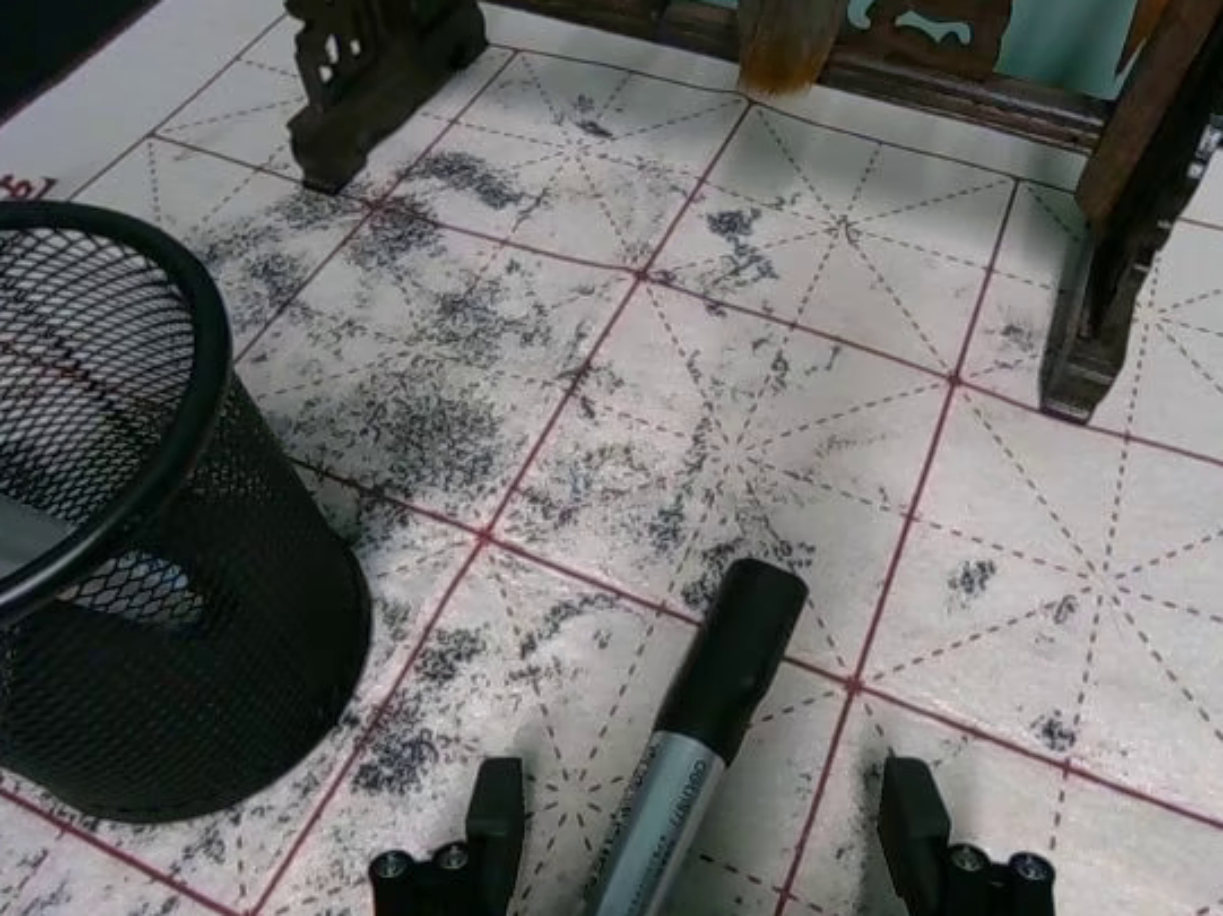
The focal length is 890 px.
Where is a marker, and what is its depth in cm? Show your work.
Pixel: (674, 776)
Endpoints: (642, 770), (711, 803)
Apparent size = √((711 - 642)² + (803 - 770)²) = 76 px
True size ≈ 1.6 cm
Depth = focal length × true size / apparent size = 890 × 1.6 / 76 = 18.7 cm
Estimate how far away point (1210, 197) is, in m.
0.30
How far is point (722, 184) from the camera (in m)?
0.30
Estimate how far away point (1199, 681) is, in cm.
20.6
